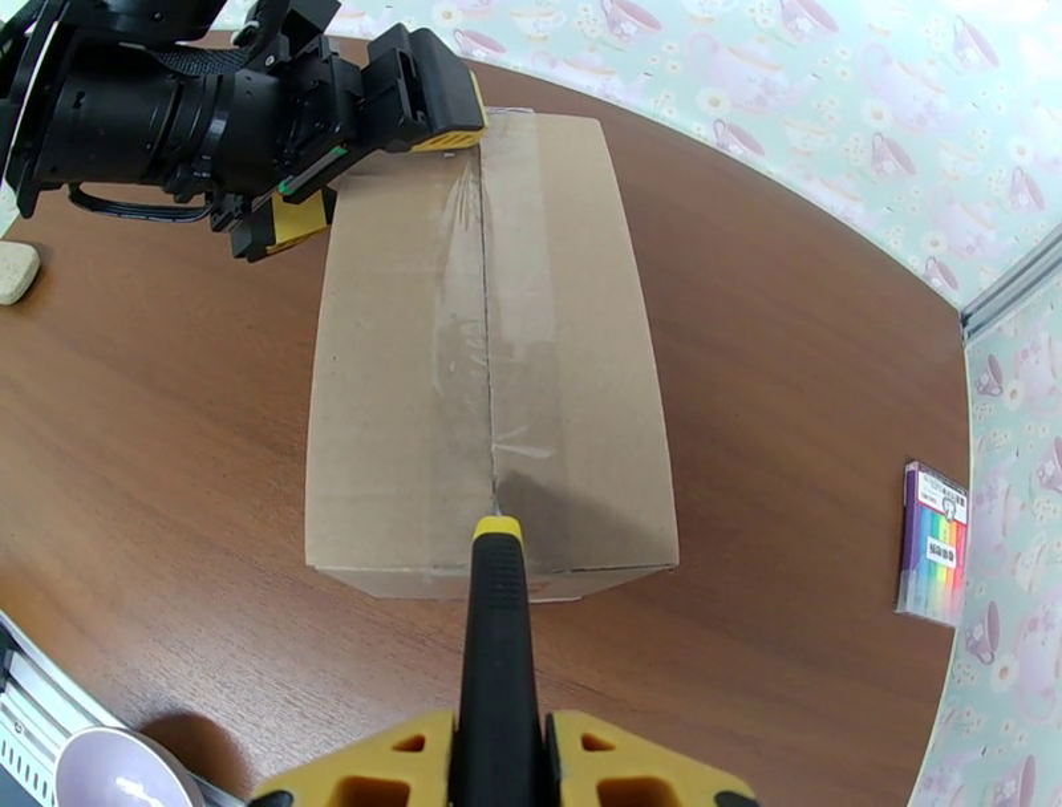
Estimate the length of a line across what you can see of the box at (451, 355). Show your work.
Actual size: about 12.1 cm
Edges: (316, 355), (652, 355)
Size in pixels = 652 - 316 = 336 px
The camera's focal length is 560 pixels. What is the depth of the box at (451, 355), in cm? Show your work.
Distance = focal length * actual size / size in pixels = 560 * 12.1 / 336 = 20.2 cm
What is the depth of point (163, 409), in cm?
34.6
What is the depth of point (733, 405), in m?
0.404
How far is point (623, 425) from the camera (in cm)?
18.8
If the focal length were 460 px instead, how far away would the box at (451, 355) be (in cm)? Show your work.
Distance = focal length * actual size / size in pixels = 460 * 12.1 / 336 = 16.6 cm
